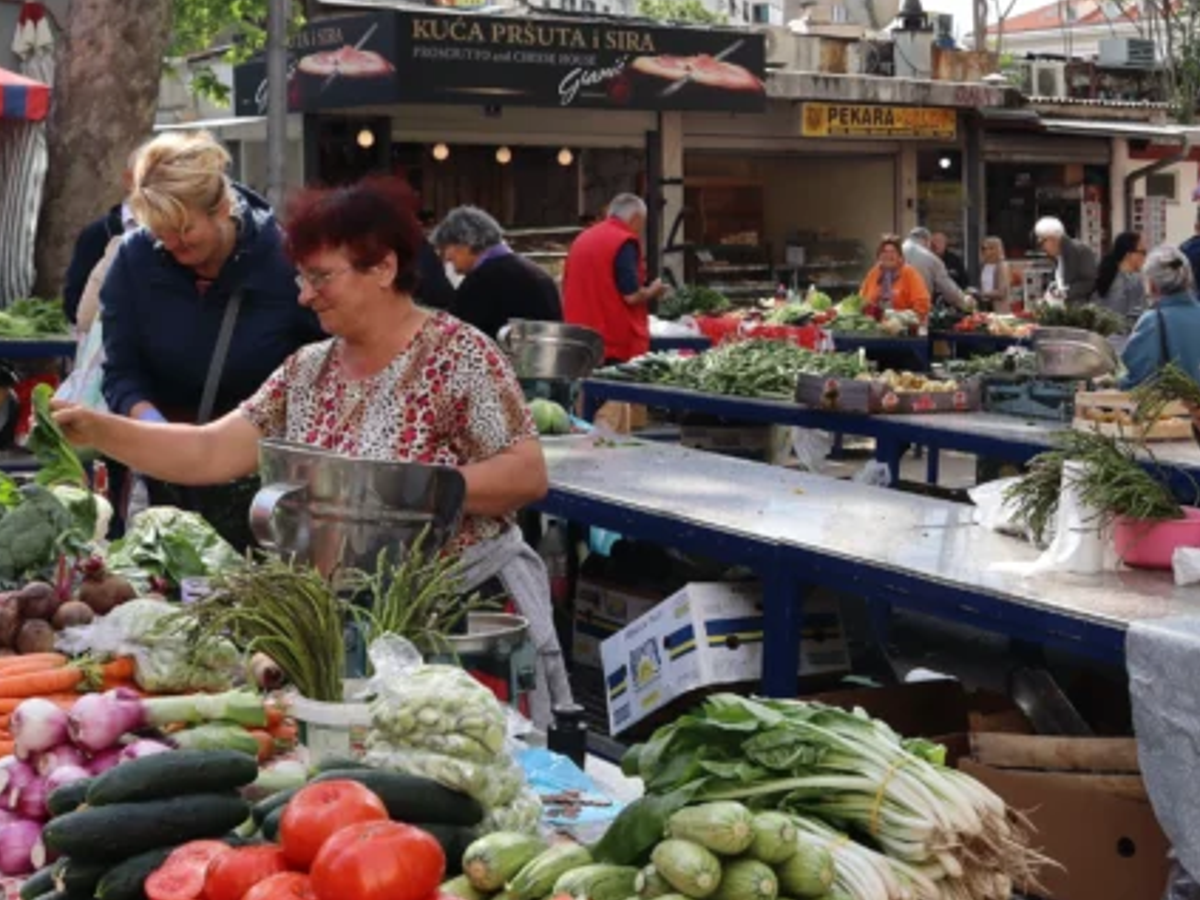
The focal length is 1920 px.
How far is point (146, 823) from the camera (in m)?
2.326
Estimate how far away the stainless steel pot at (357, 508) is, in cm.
355.1
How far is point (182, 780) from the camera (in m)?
2.441
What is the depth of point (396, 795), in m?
2.432
